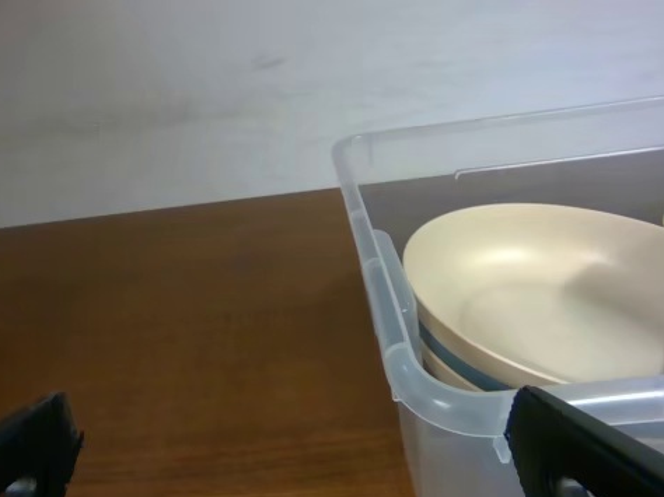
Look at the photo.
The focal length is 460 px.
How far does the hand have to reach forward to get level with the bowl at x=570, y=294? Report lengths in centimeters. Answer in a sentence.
The bowl at x=570, y=294 lies ahead of the gripper tips, along the gripper axis, by 21.2 centimeters.
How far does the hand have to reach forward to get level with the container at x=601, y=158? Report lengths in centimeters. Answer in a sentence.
The container at x=601, y=158 lies ahead of the gripper tips, along the gripper axis, by 29.3 centimeters.
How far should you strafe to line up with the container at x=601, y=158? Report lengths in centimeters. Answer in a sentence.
For the fingers to line up with the container at x=601, y=158, the hand should shift 24.7 centimeters to the right.
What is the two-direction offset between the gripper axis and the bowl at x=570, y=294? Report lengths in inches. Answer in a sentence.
To line the gripper up with the bowl at x=570, y=294 in its own frame, it should move 7.8 inches to the right and 3.9 inches down.
